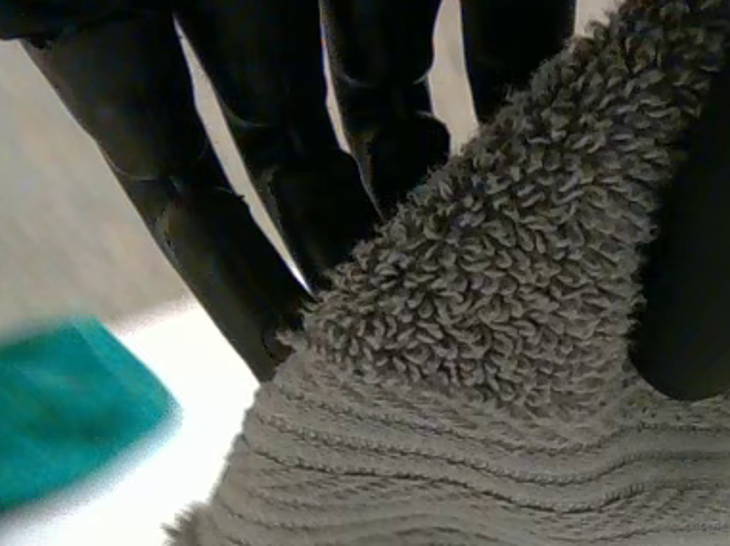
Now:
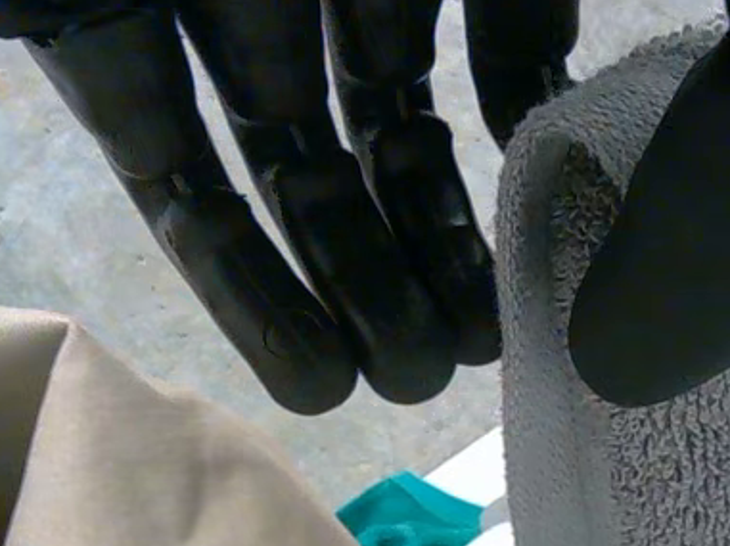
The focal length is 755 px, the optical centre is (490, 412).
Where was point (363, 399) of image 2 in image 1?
[79, 230]
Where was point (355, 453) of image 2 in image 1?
[62, 283]
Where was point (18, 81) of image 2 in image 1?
out of view
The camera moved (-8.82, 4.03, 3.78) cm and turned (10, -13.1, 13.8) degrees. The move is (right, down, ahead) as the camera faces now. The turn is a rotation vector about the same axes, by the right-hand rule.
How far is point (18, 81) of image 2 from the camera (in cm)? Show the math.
In image 1: out of view, so can't triangulate
Estimated depth ≈ 51.8 cm
